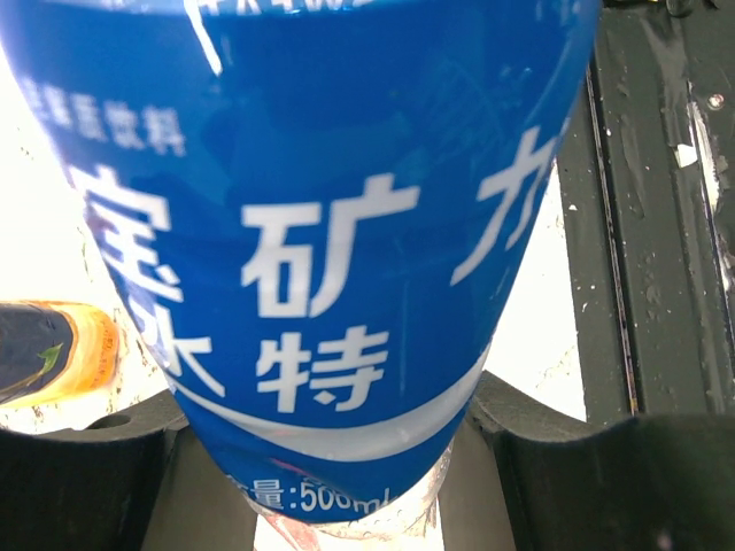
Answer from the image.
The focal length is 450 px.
Prompt: Taking depth into account, what's the distance between pixel 29,318 and pixel 651,387? Give it in m. Just the number.
Response: 0.378

Prompt: what's the real distance pixel 632,299 to pixel 671,203
Give it in m. Just the number.
Response: 0.073

Prompt: camera to pixel 651,387 distance pls
Give it in m. Just the number.
Response: 0.295

